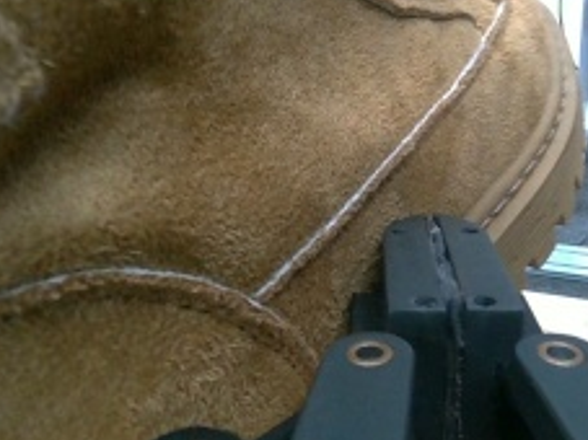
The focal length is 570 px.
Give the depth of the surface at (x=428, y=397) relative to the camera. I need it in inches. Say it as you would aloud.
Three inches
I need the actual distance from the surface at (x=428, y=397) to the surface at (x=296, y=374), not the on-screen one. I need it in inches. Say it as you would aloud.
One inch
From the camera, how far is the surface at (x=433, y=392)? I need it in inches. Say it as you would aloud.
Three inches
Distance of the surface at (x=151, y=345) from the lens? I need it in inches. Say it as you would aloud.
Three inches
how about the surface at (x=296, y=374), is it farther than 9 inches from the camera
No
